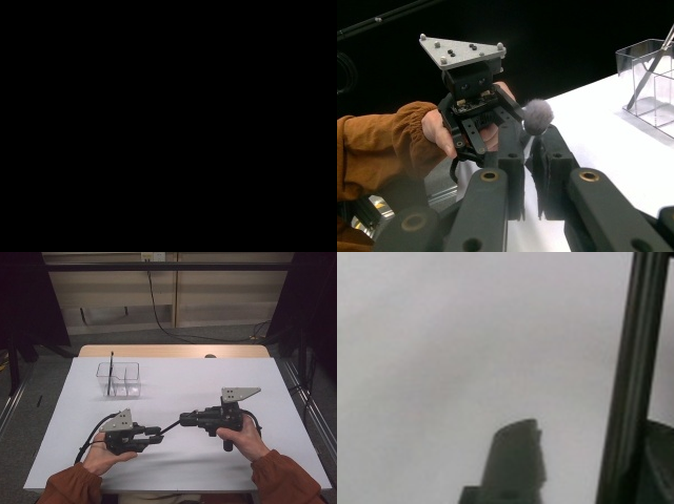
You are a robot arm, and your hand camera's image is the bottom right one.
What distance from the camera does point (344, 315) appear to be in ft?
1.178

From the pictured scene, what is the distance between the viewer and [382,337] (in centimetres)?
33.5

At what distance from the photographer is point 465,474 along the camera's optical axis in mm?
232

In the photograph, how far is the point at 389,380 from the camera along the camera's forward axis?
294 mm

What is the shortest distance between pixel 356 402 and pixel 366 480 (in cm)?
6.2

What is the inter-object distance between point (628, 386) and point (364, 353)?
0.827ft

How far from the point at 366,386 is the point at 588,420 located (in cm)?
12.9

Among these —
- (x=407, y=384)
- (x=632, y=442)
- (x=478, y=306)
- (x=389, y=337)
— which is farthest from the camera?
(x=478, y=306)

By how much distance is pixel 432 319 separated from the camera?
362 millimetres

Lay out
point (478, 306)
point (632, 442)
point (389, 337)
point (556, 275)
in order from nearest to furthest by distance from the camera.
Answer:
point (632, 442) → point (389, 337) → point (478, 306) → point (556, 275)

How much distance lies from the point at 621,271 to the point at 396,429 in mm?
302

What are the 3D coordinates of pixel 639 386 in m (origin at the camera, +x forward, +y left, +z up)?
(0.092, -0.026, -0.002)

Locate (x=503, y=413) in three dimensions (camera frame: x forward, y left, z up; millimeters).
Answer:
(273, 1, -21)

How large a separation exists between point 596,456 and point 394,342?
16.1cm

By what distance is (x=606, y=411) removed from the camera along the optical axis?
0.282m

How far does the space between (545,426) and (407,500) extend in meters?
0.088

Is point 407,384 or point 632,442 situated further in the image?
point 407,384

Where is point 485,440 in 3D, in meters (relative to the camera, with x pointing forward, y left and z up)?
(0.254, 0.010, -0.033)

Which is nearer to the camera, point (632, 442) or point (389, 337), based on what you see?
point (632, 442)

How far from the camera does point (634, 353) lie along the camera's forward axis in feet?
0.304

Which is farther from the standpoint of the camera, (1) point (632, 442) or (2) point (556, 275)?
(2) point (556, 275)

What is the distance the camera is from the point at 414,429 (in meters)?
0.257

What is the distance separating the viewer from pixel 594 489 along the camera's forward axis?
22.8cm
